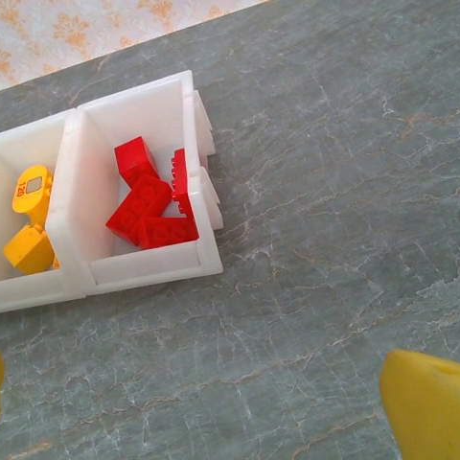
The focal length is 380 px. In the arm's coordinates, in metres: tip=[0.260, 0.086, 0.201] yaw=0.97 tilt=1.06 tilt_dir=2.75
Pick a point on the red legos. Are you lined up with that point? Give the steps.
Red legos: pixel (150, 205)
Going straight down, the gripper lands at: (295, 428)
Offset right in the image: about -0.099 m
Offset up in the image: about 0.183 m
Image right, in the arm's axes = (cos(yaw), sin(yaw)) = (cos(0.97), sin(0.97)) = (0.565, 0.825)
Image up, in the arm's axes = (-sin(yaw), cos(yaw)) = (-0.825, 0.565)
Move = offset right * image right + offset up * image up = -0.099 * (0.565, 0.825) + 0.183 * (-0.825, 0.565) = (-0.207, 0.022) m
Target = tip + move = (0.260, 0.086) + (-0.207, 0.022) = (0.053, 0.108) m
Length of the move = sqrt((-0.207)^2 + 0.022^2) = 0.208 m
Lined up (within 0.02 m)? 0.208 >= 0.02, so no
